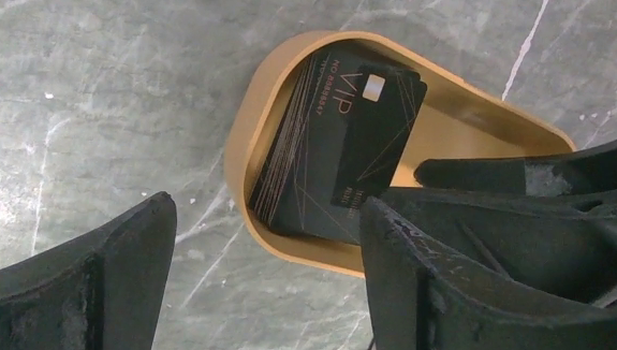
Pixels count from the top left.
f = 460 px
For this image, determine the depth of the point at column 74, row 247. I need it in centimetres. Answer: The camera is 9.5 centimeters from the point at column 74, row 247.
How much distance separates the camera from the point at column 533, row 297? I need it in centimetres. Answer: Somewhere near 7.3 centimeters.
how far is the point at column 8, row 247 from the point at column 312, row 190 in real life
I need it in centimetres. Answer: My estimate is 13.8 centimeters.
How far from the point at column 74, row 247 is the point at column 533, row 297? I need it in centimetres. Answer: I get 8.6 centimeters.
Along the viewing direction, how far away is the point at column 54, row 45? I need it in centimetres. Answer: It's 18.0 centimeters away.
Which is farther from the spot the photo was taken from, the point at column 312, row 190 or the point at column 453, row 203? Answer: Probably the point at column 312, row 190.
